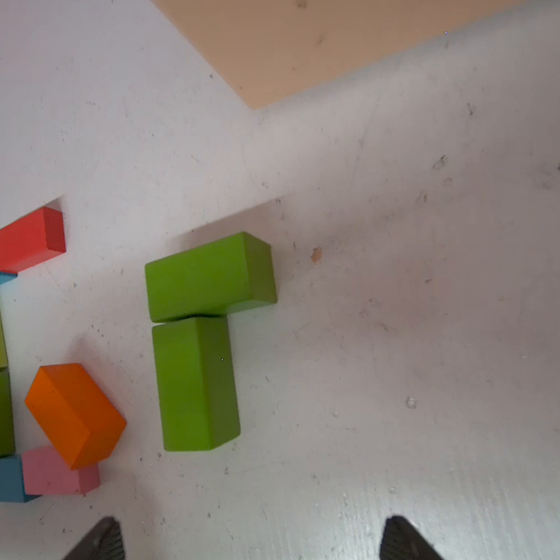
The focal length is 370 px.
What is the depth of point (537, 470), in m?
0.14
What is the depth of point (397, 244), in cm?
16.7
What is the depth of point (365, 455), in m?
0.17
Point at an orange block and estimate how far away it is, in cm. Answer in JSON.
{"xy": [80, 421], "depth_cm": 22.1}
